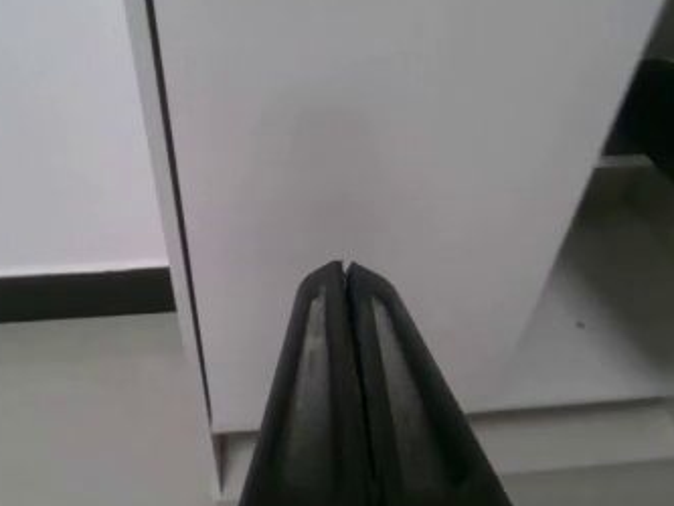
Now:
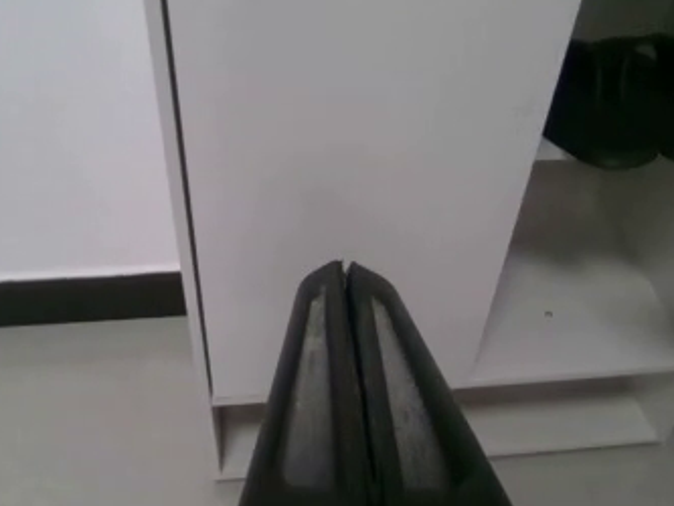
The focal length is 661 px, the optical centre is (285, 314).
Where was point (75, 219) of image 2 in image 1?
[59, 212]
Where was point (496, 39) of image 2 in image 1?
[554, 41]
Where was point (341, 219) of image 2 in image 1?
[356, 246]
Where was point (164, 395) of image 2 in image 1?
[159, 403]
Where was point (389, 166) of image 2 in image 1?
[415, 188]
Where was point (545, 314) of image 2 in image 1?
[577, 327]
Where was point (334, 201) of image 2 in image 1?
[349, 226]
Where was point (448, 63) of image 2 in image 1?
[493, 70]
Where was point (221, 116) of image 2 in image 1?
[214, 133]
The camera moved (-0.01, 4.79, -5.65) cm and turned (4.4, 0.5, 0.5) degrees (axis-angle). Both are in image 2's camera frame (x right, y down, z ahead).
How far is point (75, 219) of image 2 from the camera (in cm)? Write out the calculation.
In image 1: (59, 212)
Lens distortion: small
Corrected for the turn = (59, 212) rotated by (-4.4, -0.5, -0.5) degrees = (54, 265)
Shift in y = 265 - 219 = 46 px
Pixels from centre = 265 - 314 = -49 px
Depth = (focal length × move down - pixels from centre × move ahead) / shift = (661 × 4.79 - (-49) × (-5.65)) / 46 = (3166.19 - 276.85) / 46 = 2889.34 / 46 = 62.8 cm
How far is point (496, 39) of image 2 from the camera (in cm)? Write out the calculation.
In image 1: (554, 41)
Lens distortion: small
Corrected for the turn = (554, 41) rotated by (-4.4, -0.5, -0.5) degrees = (538, 97)
Shift in y = 97 - 39 = 58 px
Pixels from centre = 97 - 314 = -217 px
Depth = (focal length × move down - pixels from centre × move ahead) / shift = (661 × 4.79 - (-217) × (-5.65)) / 58 = (3166.19 - 1226.05) / 58 = 1940.14 / 58 = 33.5 cm
